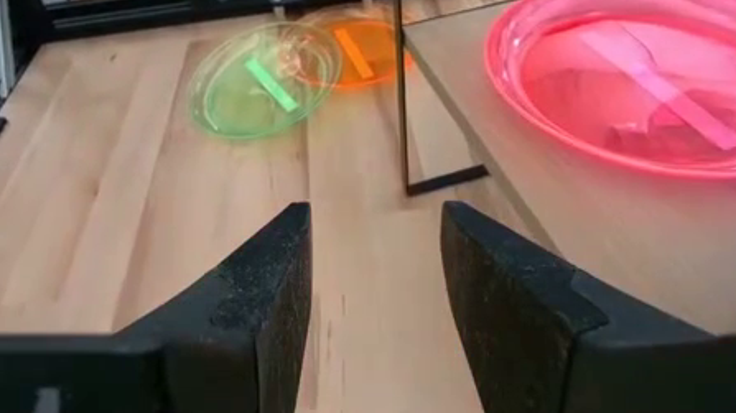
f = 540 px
Tell me how far the end effector's fingertips are from the pink plate located at (667, 74).
[A] 8.9 inches
[B] 14.0 inches
[C] 21.9 inches
A

